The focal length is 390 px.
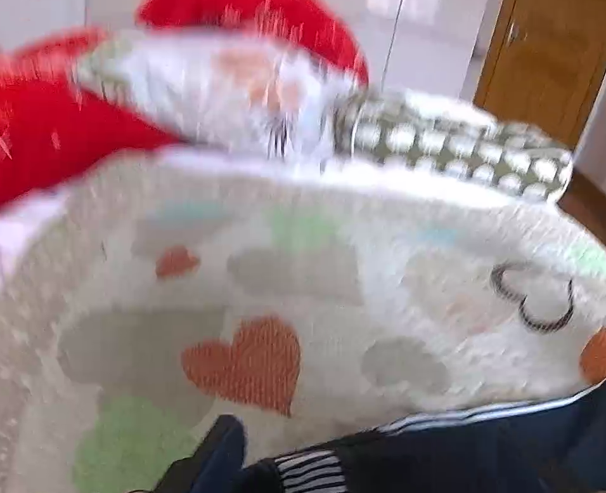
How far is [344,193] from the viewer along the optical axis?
51.6 cm

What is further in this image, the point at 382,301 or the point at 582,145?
the point at 582,145

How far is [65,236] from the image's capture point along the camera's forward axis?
0.378 metres

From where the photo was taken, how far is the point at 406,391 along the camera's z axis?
0.856ft

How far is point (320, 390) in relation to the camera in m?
0.259

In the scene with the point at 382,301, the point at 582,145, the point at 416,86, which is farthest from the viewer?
the point at 582,145

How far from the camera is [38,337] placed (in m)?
0.271

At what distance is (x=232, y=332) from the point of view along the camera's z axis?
299mm

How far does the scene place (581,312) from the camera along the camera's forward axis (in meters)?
0.344

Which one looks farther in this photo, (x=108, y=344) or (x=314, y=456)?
(x=108, y=344)

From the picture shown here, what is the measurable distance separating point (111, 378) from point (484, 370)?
295 mm

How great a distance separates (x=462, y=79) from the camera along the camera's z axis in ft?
6.045

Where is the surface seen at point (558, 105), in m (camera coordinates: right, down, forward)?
(1.818, -1.161, 2.335)

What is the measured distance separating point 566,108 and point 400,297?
2.940 m

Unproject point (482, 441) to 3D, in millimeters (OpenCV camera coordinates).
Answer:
(118, 128, 215)

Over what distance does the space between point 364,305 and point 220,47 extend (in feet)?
1.599

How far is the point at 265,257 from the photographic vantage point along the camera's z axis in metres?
0.368

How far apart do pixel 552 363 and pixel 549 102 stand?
2.842m

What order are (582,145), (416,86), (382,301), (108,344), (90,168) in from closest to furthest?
(108,344) → (382,301) → (90,168) → (416,86) → (582,145)

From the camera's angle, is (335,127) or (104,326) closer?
(104,326)

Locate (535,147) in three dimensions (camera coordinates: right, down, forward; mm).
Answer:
(387, -188, 574)

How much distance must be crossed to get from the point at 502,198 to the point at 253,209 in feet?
1.306

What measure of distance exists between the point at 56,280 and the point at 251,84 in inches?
15.24
